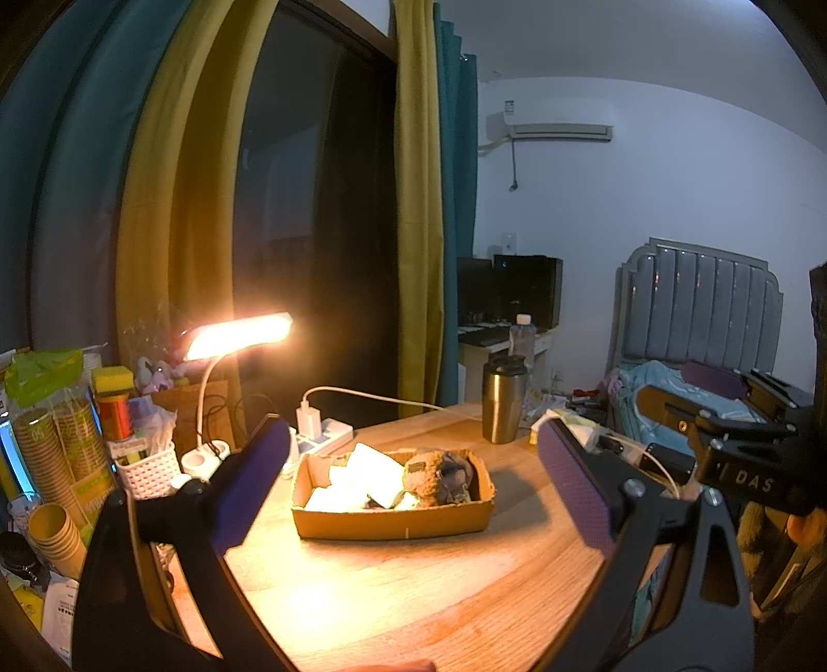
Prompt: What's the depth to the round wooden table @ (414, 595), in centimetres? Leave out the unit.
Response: 26.5

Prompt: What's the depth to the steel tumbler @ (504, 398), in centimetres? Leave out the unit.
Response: 56.5

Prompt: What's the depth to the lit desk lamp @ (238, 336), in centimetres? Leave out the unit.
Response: 30.3

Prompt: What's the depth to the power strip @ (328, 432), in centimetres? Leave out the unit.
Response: 59.5

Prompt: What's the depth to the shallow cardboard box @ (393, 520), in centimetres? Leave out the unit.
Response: 33.5

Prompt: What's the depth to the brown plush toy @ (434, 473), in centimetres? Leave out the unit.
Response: 38.4

